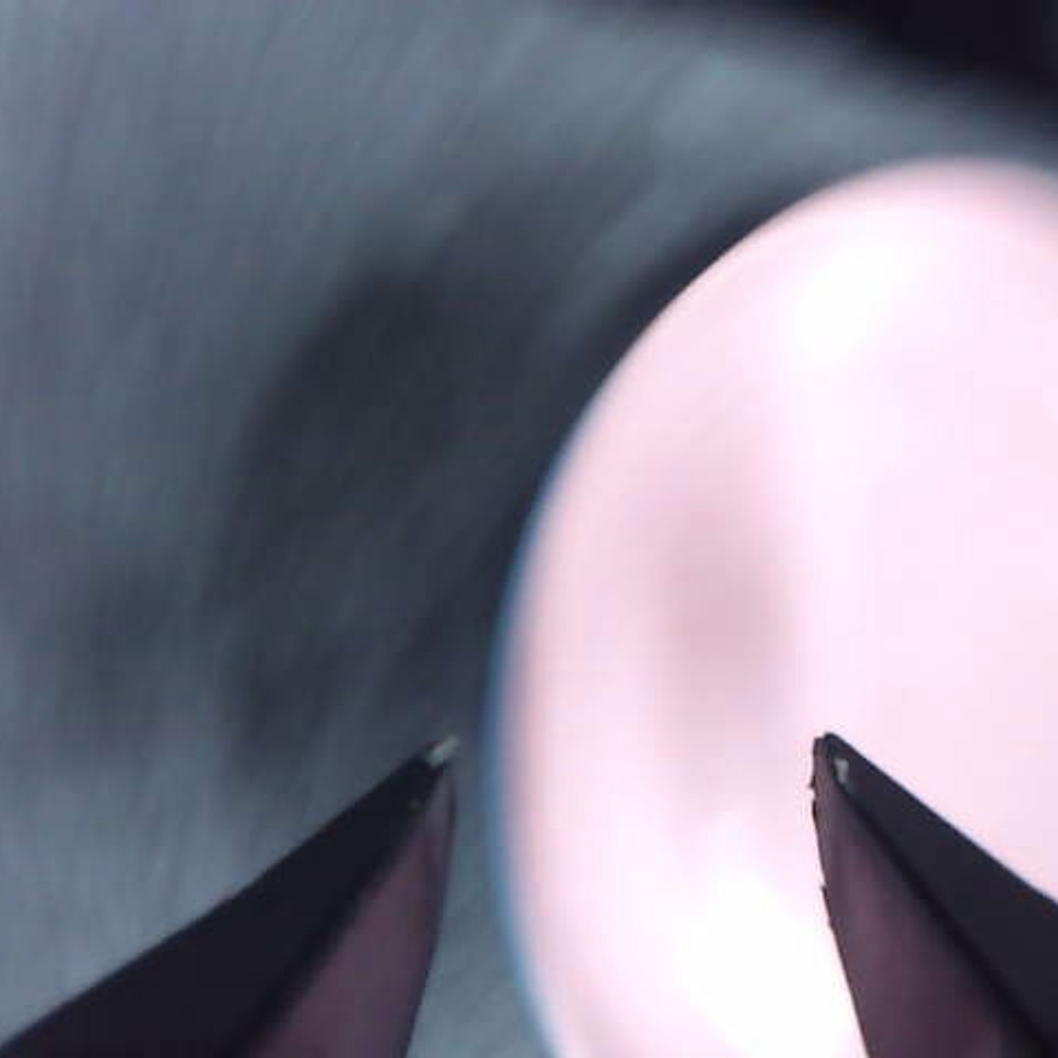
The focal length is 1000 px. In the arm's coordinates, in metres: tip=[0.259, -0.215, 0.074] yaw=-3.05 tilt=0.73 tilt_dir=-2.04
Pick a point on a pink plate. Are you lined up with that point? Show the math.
Pink plate: pixel (907, 574)
Where the gripper would land if it went straight down: (505, 775)
Gap right in the image ≈ 0.085 m
Gap up in the image ≈ 0.040 m
Image right, in the arm's axes = (cos(yaw), sin(yaw)) = (cos(-3.05), sin(-3.05)) = (-0.996, -0.091)
Image up, in the arm's axes = (-sin(yaw), cos(yaw)) = (0.091, -0.996)
Move = gap right × image right + gap up × image up = 0.085 × (-0.996, -0.091) + 0.040 × (0.091, -0.996) = (-0.081, -0.048) m
Target = tip + move = (0.259, -0.215) + (-0.081, -0.048) = (0.178, -0.263) m
Length of the move = √((-0.081)² + (-0.048)²) = 0.094 m
Lined up (within 0.02 m)? 0.094 ≥ 0.02, so no
